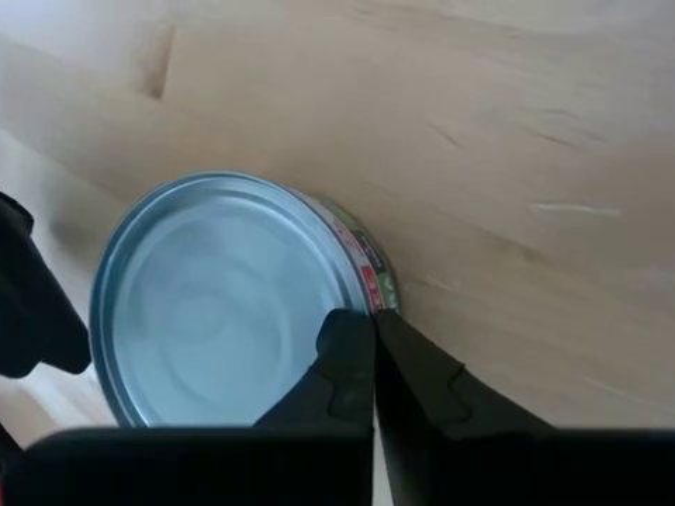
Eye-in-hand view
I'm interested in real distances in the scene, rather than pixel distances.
Please determine how far apart the spot at pixel [627, 295] and the spot at pixel [277, 269] are. Answer: 8.2 cm
Please determine how far apart the spot at pixel [609, 321] and the spot at pixel [672, 388] are. Answer: 1.9 cm
Please determine how far apart the spot at pixel [51, 142] and the spot at pixel [93, 415] are. Answer: 14.5 cm
I need to know which of the spot at pixel [609, 321] and the spot at pixel [93, 415] is farther from the camera. Answer: The more distant is the spot at pixel [93, 415].
